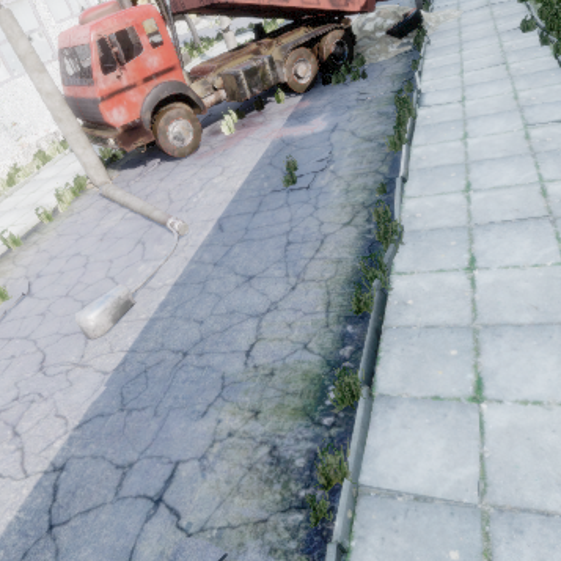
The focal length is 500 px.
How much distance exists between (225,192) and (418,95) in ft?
17.6

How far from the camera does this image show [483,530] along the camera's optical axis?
156 inches

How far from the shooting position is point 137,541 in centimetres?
470

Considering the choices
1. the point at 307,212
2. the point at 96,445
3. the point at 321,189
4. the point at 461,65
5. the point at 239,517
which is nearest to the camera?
the point at 239,517

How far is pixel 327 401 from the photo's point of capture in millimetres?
5325

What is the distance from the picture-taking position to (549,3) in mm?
13778

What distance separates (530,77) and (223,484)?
10.4 m

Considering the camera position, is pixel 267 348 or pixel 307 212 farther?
pixel 307 212

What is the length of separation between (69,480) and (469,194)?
6538 mm

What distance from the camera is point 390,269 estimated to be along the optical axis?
6.76 metres

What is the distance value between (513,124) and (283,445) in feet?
24.2

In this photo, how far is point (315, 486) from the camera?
439 cm

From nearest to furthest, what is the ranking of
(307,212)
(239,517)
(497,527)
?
(497,527), (239,517), (307,212)

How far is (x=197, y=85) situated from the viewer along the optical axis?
13.0m

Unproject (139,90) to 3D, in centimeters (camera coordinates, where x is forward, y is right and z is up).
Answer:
(1156, -339, 458)

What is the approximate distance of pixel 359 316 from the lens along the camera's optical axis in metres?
6.20

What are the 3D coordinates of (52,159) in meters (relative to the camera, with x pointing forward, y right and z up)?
(16.58, -7.76, 4.17)

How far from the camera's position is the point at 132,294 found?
8.16 meters

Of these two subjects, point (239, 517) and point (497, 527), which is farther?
point (239, 517)

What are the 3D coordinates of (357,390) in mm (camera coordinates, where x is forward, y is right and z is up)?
(5073, 747, -1049)

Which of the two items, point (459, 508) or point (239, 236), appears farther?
point (239, 236)

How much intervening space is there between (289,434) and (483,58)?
11.5 m

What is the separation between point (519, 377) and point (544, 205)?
307 centimetres
